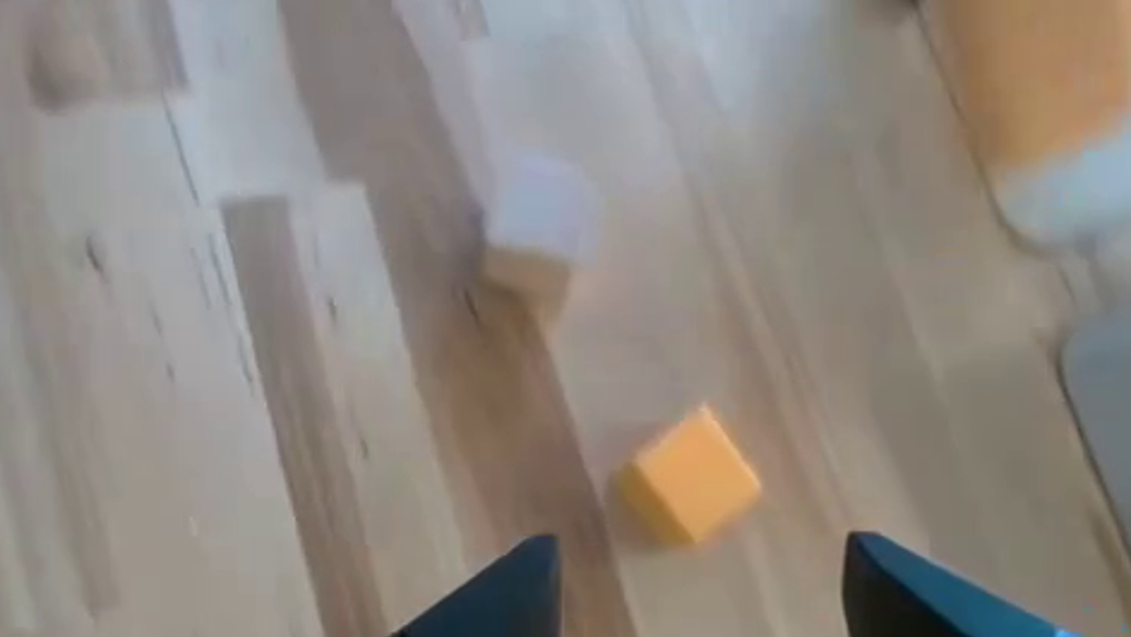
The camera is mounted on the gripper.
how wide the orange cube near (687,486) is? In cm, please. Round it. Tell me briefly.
Approximately 4 cm.
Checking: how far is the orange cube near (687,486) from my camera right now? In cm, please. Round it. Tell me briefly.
Somewhere near 23 cm.
